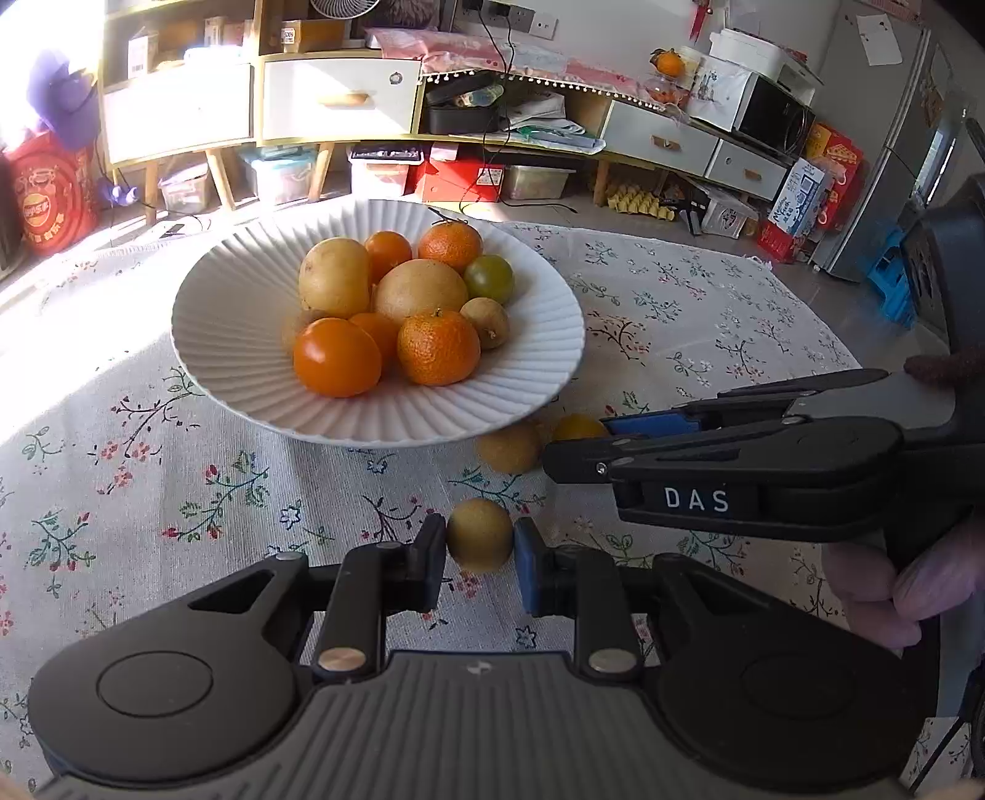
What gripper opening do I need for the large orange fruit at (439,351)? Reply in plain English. The true width of the large orange fruit at (439,351) is 3.6 centimeters.
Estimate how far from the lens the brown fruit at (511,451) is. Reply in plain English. The depth of the brown fruit at (511,451) is 19.2 centimeters.
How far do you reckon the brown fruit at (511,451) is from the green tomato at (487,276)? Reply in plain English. Measured point to point, the brown fruit at (511,451) and the green tomato at (487,276) are 9.7 centimeters apart.
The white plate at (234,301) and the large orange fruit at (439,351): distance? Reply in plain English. The white plate at (234,301) and the large orange fruit at (439,351) are 11.3 centimeters apart.
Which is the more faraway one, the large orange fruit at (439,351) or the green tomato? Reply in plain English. Between the large orange fruit at (439,351) and the green tomato, the one lying at greater depth is the green tomato.
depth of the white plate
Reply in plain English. The depth of the white plate is 20.5 centimeters.
